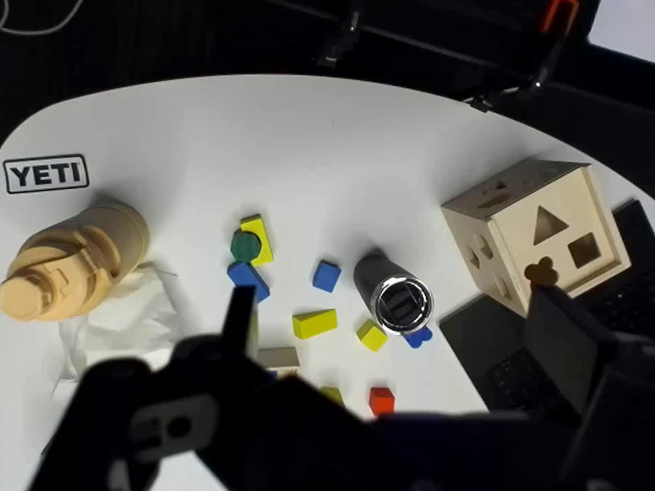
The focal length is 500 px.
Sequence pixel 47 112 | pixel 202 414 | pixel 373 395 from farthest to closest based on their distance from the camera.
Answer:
1. pixel 373 395
2. pixel 47 112
3. pixel 202 414

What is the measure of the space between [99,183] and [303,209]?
10.66 inches

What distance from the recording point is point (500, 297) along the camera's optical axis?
0.68 meters

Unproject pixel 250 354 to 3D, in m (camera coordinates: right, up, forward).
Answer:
(-0.020, -0.029, 0.132)

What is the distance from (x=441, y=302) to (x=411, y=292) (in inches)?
6.60

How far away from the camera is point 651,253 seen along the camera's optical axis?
2.555 feet

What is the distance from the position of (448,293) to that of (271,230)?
276 mm

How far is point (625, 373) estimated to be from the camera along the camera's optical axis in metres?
0.11

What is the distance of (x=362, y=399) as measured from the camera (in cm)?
76.3

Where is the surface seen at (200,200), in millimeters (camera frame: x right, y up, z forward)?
(-171, 61, 663)

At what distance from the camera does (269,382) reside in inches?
3.81

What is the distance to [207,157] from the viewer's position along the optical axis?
0.65 m

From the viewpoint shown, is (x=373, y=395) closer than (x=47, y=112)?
No

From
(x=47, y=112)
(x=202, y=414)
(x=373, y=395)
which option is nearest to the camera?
(x=202, y=414)

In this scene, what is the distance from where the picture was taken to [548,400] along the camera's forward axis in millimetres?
799

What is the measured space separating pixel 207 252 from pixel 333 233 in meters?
0.18

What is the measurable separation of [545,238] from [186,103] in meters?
0.47

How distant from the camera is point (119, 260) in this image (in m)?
0.49

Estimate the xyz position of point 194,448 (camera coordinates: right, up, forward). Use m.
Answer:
(-0.031, -0.047, 0.115)

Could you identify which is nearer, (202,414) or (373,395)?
(202,414)

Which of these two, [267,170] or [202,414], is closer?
[202,414]

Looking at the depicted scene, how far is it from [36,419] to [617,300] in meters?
0.87

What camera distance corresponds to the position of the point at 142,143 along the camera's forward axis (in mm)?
636
